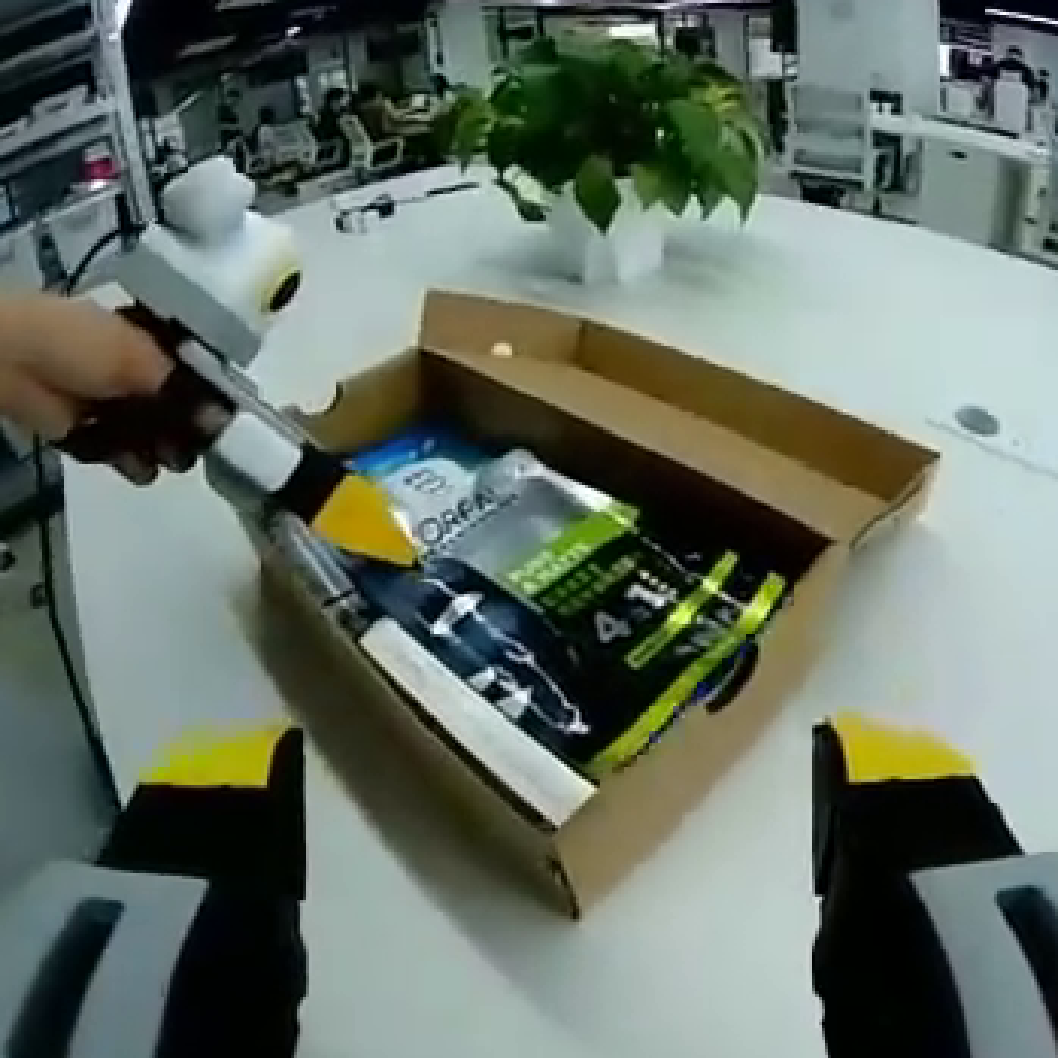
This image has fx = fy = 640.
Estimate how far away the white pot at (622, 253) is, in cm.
76.9
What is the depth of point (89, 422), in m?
0.24
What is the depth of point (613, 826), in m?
0.17
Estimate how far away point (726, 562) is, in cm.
25.7
